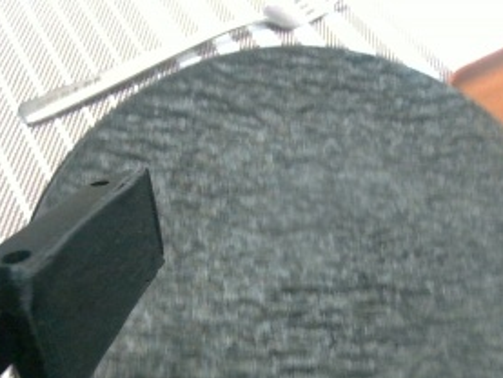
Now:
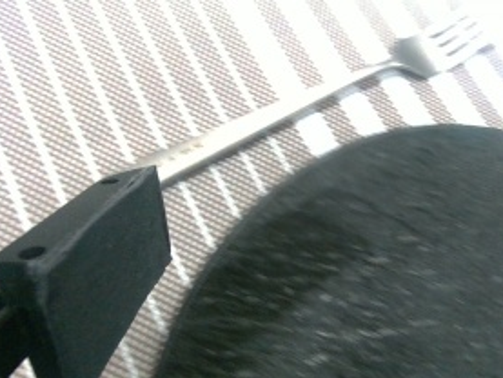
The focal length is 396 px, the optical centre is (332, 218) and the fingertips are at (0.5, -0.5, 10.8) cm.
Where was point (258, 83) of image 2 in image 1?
[146, 33]
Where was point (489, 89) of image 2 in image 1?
[342, 34]
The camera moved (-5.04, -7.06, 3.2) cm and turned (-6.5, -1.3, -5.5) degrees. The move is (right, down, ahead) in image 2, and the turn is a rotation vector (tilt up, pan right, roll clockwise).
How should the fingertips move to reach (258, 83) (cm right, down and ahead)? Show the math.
In image 1: (146, 33)
Lens distortion: small
With the camera's turn undone = (146, 33) rotated by (6.5, 1.3, 5.5) degrees = (167, -41)
Shift in y = -41 - 83 = -124 px
Pixels from centre = -41 - 218 = -259 px
Depth = (focal length * move down - pixels from centre * move ahead) / shift = (396 * (-7.06) - (-259) * 3.2) / (-124) = (-2795.76 - (-828.8)) / (-124) = -1966.96 / (-124) = 15.9 cm
Right of the camera = (x - centre x) * depth / focal length = (258 - 332) * 15.9 / 396 = -3.0 cm
Down from the camera = (y - centre y) * depth / focal length = (83 - 218) * 15.9 / 396 = -5.4 cm
Offset = (right, down, depth) - fingertips = (-3.0, -5.4, 15.9) - (0.5, -0.5, 10.8) = (-3.5, -4.9, 5.1) cm
Is that point where the fingertips would close? no
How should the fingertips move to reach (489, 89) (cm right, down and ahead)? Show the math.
In image 1: (342, 34)
Lens distortion: small
With the camera's turn undone = (342, 34) rotated by (6.5, 1.3, 5.5) degrees = (373, -22)
Shift in x = 373 - 489 = -116 px
Pixels from centre = 373 - 332 = 41 px
Depth = (focal length * move right - pixels from centre * move ahead) / shift = (396 * (-5.04) - 41 * 3.2) / (-116) = (-1995.84 - 131.2) / (-116) = -2127.04 / (-116) = 18.3 cm
Right of the camera = (x - centre x) * depth / focal length = (489 - 332) * 18.3 / 396 = 7.3 cm
Down from the camera = (y - centre y) * depth / focal length = (89 - 218) * 18.3 / 396 = -6.0 cm
Offset = (right, down, depth) - fingertips = (7.3, -6.0, 18.3) - (0.5, -0.5, 10.8) = (6.8, -5.5, 7.5) cm
Is that point where the fingertips would close? no
